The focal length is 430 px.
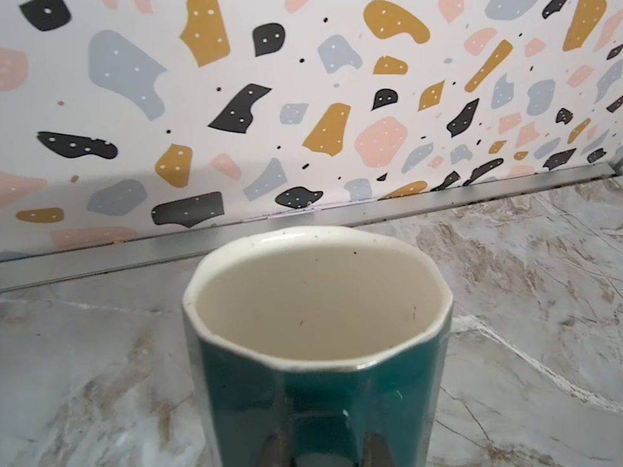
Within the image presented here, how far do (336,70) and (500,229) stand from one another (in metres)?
0.27

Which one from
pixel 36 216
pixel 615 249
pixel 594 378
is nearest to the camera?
pixel 36 216

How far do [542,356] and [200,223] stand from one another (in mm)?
321

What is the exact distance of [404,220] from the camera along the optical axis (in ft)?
1.39

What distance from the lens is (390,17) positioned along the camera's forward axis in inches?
11.25

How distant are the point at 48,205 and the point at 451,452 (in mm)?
318

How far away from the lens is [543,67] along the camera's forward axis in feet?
1.32

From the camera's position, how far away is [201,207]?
35.8cm

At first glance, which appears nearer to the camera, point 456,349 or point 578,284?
point 456,349

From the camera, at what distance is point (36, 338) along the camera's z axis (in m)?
0.27

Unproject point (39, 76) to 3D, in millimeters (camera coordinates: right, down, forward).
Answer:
(-139, -76, 227)

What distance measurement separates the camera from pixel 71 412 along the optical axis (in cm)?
25.7

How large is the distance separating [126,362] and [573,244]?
46.9 cm

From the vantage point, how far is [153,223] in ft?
1.14

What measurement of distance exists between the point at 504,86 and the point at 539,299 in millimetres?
197

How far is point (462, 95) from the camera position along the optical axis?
38.6cm

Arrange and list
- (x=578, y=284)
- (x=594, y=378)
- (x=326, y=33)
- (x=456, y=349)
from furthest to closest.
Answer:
(x=578, y=284)
(x=594, y=378)
(x=456, y=349)
(x=326, y=33)

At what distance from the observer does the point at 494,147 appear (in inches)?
19.02

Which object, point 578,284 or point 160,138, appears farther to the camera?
point 578,284

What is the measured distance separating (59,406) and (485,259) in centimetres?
36.7

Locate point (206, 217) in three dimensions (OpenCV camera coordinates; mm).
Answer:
(-88, -13, 368)

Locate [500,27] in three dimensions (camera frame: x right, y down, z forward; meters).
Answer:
(0.153, -0.155, 0.335)

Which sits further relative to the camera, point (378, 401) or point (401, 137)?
point (401, 137)
